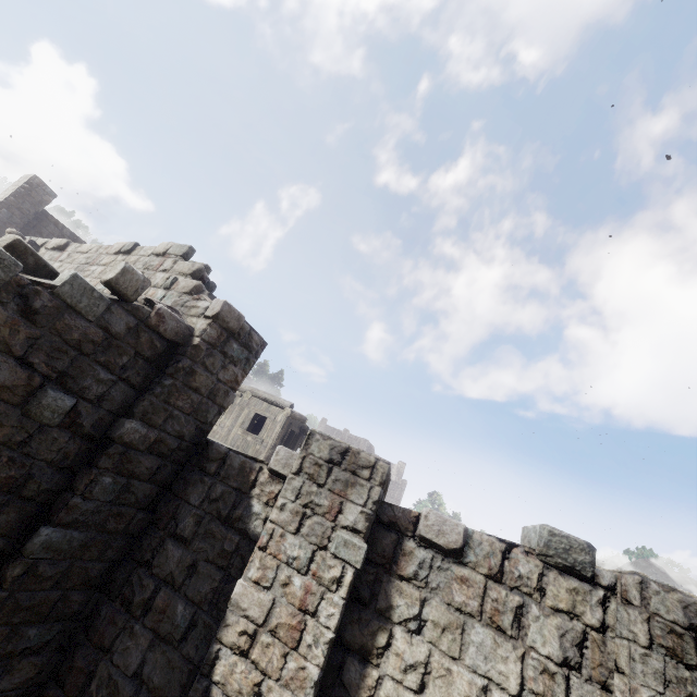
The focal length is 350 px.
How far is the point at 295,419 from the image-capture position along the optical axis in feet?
55.9

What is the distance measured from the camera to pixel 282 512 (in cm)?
466

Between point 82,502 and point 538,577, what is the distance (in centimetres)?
579

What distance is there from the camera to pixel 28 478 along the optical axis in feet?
13.5

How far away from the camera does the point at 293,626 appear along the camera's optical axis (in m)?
4.03

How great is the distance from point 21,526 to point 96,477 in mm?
858

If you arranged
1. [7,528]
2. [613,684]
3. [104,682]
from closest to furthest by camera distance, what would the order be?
[613,684] < [7,528] < [104,682]

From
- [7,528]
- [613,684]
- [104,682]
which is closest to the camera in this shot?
[613,684]

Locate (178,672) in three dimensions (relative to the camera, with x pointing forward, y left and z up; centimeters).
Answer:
(426, 208, -396)

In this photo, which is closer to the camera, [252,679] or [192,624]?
[252,679]

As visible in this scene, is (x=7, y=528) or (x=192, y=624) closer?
(x=7, y=528)

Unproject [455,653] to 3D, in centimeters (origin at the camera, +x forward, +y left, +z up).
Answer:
(405, -125, -355)

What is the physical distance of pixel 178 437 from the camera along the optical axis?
17.7 ft

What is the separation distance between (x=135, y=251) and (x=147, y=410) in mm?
5502

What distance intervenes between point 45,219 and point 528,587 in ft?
85.8

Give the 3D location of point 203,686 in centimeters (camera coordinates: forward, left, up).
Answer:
(386, 161, -374)

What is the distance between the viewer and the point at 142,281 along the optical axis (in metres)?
4.79

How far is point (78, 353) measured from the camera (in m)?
4.36

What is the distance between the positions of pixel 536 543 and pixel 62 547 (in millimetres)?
5937

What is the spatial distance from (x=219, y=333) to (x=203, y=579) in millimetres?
3524

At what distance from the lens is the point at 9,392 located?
3859 mm

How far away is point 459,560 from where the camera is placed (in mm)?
4508

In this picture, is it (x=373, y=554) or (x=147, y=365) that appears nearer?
(x=373, y=554)
